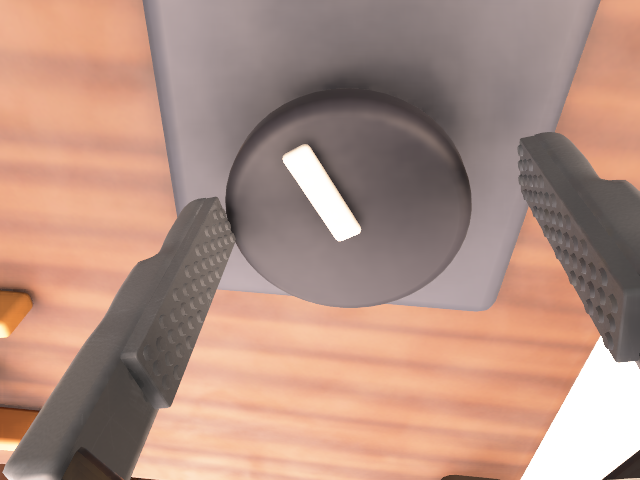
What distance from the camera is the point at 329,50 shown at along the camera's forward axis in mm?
141

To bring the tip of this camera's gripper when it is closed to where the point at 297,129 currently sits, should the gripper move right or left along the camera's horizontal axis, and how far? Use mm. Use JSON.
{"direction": "left", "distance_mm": 18}

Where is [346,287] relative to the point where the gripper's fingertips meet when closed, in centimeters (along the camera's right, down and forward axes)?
(-0.4, 2.8, 1.7)

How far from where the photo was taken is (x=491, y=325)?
21.2 centimetres

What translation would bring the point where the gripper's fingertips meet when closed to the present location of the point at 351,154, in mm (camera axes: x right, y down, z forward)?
(-4, -9, -10)

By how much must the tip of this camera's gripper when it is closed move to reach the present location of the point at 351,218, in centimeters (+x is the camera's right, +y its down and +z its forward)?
(-0.4, 0.7, -0.3)

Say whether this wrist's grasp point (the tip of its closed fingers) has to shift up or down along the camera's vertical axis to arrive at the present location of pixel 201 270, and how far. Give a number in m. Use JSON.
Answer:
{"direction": "down", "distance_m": 0.020}

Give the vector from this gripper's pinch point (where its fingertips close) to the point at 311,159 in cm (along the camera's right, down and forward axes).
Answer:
(-1.4, -0.7, -1.3)

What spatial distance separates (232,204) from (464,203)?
63mm

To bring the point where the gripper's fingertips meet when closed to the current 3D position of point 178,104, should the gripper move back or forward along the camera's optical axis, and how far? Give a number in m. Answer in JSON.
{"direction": "forward", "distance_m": 0.021}

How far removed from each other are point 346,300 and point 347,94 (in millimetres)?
65

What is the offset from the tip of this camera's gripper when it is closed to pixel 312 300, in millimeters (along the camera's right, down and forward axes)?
(-15, 32, 21)

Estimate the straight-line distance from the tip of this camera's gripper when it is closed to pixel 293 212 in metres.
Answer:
0.021

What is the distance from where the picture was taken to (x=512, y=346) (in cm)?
21.9

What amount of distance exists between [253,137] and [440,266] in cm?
6.5

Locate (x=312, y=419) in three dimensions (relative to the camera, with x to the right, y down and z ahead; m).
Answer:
(-0.004, 0.098, 0.264)

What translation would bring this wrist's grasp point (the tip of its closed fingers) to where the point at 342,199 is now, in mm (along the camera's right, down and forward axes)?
(-6, 2, -5)

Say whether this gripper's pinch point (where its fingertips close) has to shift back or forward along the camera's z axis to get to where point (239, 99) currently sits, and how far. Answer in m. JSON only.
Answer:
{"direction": "forward", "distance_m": 0.018}

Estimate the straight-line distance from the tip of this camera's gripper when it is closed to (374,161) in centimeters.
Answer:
1.2

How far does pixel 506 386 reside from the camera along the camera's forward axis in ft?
0.772
